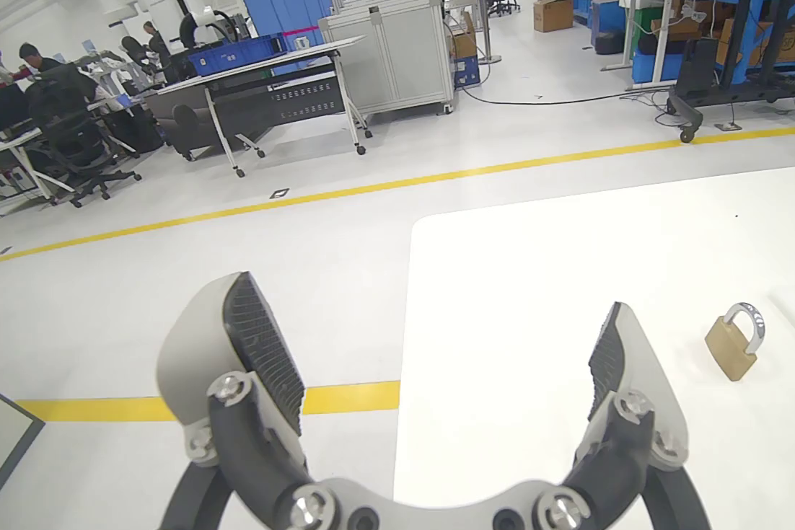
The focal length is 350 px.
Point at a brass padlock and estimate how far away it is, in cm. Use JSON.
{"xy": [731, 347], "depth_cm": 26.9}
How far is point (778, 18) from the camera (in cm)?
172.4
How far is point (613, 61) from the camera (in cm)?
311.7
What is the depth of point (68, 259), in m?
2.260
